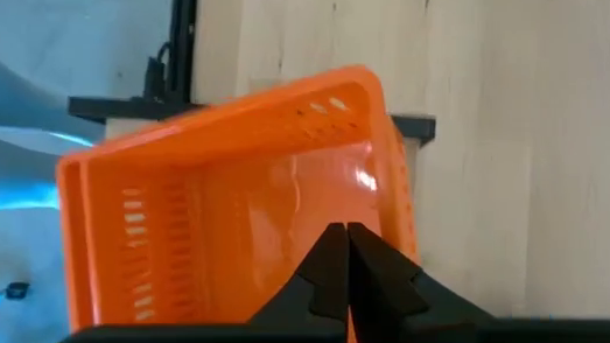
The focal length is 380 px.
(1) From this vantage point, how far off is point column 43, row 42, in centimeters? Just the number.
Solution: 127.1
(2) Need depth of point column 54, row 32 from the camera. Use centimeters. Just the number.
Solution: 127.0
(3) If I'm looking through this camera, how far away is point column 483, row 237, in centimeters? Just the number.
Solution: 33.6
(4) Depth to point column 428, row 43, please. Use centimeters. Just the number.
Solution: 35.1
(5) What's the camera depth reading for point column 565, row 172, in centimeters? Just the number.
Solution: 32.7
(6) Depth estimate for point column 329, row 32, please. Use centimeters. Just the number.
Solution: 36.7
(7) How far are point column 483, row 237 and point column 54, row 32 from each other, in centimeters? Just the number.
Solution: 146.2
